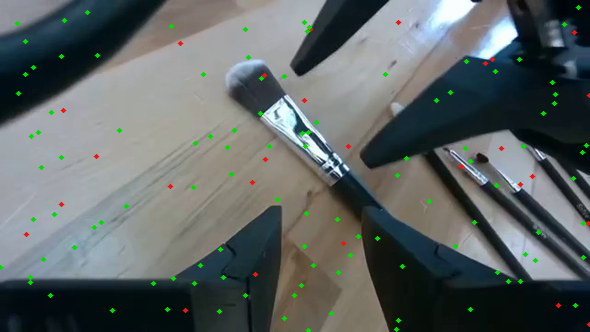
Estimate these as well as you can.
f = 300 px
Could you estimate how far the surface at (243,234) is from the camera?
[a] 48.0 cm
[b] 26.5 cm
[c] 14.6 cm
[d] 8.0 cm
[d]
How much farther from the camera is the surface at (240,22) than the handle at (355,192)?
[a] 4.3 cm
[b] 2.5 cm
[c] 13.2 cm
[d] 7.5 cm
[b]
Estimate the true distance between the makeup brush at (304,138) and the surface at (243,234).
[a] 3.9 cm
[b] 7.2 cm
[b]
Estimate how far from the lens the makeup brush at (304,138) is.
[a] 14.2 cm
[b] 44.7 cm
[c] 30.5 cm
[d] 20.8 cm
[a]
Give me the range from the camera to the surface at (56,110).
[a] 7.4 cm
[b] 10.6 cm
[b]
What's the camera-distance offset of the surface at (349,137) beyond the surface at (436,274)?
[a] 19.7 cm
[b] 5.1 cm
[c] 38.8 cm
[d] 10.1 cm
[d]
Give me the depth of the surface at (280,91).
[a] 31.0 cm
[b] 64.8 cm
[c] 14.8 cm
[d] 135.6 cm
[c]
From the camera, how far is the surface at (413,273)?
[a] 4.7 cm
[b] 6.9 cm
[b]
